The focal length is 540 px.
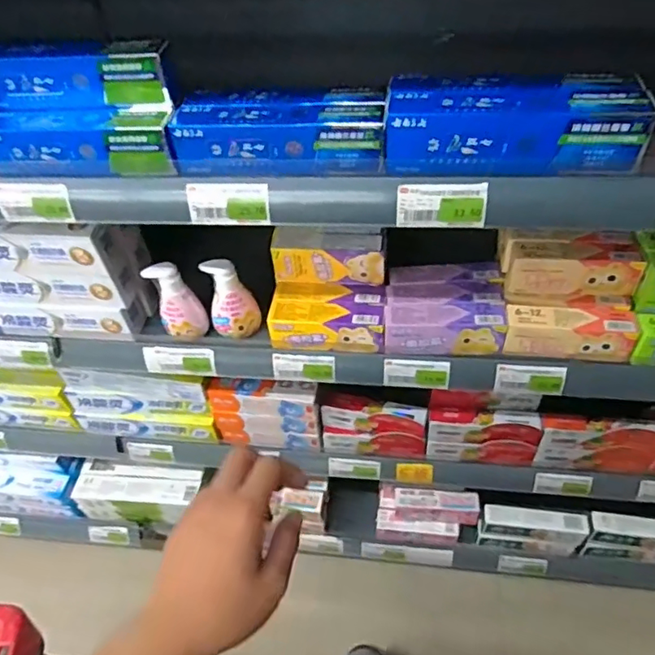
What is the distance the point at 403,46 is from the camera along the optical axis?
3.000 ft

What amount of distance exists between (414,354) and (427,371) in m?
0.031

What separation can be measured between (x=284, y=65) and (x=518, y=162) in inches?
22.70

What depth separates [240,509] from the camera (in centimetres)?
36.2

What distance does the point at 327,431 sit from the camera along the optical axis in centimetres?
83.7

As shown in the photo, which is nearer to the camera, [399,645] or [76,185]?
[76,185]

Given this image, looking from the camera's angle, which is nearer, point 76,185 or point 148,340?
point 76,185

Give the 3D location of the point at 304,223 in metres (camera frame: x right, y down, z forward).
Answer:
(-0.023, -0.102, 0.530)

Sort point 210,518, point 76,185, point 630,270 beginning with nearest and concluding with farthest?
point 210,518 < point 76,185 < point 630,270

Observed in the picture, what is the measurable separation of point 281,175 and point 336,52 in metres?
0.518

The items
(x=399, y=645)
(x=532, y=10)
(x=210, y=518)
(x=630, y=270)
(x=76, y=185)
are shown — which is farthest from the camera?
(x=399, y=645)

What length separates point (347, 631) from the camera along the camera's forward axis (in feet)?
3.713

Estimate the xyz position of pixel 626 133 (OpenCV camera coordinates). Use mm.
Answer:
(243, -158, 440)

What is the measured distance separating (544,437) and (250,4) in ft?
2.585

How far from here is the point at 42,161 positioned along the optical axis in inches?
20.66

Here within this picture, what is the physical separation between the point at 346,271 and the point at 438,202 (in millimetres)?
204

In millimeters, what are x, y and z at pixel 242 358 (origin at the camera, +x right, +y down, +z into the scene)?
(-112, 41, 711)

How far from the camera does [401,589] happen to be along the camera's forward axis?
113.4 cm

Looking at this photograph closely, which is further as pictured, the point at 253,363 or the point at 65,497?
the point at 65,497

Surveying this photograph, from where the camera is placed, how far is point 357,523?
98.9cm

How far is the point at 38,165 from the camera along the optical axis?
1.731 feet

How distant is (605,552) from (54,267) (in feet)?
3.071

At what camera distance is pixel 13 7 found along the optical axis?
66.1 cm
